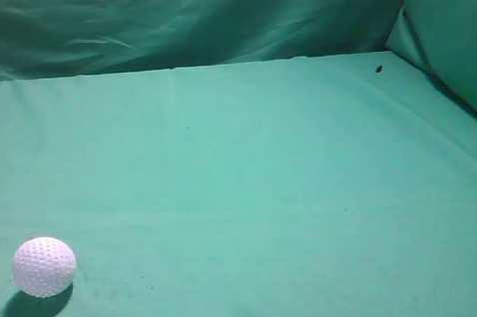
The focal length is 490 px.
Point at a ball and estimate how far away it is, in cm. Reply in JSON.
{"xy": [43, 268], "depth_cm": 30.4}
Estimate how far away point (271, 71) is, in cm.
63.6
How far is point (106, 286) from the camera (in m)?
0.33
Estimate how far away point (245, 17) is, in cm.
67.6
